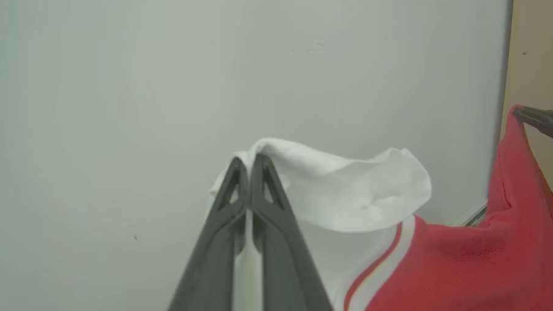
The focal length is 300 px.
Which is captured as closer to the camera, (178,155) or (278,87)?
(178,155)

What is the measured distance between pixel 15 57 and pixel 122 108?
0.488 feet

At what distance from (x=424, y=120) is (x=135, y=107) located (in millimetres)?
824

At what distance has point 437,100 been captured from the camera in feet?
2.864

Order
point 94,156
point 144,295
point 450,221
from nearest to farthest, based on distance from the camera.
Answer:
point 94,156 → point 144,295 → point 450,221

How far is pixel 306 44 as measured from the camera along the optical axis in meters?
0.646

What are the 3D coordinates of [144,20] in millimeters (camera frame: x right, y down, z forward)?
(-204, -211, 445)

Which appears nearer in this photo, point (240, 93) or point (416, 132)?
point (240, 93)

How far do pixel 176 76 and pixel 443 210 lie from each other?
1.018 m

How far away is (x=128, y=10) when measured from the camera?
0.429 metres

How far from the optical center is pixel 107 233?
443mm

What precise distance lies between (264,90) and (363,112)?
304 mm

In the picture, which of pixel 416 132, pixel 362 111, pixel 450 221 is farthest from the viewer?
pixel 450 221

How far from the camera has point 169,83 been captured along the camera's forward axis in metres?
0.481

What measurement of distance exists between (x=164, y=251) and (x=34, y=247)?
0.637 ft

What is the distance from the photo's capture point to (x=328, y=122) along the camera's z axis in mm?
718

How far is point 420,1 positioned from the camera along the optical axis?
769 mm

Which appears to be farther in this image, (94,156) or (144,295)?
(144,295)

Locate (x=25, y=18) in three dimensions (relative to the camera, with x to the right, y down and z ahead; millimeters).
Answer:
(-328, -181, 351)

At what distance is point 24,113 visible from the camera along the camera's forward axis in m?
0.362

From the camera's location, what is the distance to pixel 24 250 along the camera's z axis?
14.76 inches

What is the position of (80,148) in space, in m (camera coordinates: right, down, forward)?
(-0.286, -0.010, 0.408)

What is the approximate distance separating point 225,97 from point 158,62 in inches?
5.29
